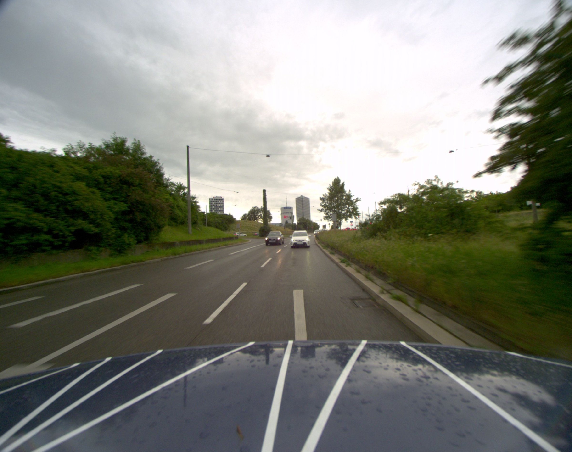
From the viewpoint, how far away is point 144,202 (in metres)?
13.2

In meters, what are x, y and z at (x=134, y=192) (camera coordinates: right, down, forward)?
(-9.22, -1.98, 13.14)

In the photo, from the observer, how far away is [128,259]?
1161 cm

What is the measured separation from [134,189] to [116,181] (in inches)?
35.2

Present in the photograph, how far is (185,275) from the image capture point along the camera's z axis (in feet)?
28.6

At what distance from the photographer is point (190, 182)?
2554cm

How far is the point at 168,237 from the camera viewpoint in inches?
790

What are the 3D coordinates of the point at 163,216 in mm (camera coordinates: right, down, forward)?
(-8658, -607, 15151)

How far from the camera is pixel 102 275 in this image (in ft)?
29.6

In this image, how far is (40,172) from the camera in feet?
30.6

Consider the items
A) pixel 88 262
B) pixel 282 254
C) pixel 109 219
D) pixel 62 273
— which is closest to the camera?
pixel 62 273

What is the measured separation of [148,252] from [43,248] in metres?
5.91

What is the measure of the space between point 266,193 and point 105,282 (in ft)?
156

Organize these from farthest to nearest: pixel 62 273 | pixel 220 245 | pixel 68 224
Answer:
pixel 220 245 → pixel 68 224 → pixel 62 273

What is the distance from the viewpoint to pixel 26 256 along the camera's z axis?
8.53 metres

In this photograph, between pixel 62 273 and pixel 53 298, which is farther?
pixel 62 273

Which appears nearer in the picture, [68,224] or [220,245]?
[68,224]

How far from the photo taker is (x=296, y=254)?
15.4 m

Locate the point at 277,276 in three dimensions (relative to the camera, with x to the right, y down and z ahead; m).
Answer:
(-0.44, 1.91, 8.22)

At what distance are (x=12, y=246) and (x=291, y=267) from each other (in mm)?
10564

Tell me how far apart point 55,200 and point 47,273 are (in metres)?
3.46

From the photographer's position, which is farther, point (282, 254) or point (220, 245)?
point (220, 245)

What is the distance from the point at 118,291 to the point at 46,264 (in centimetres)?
533
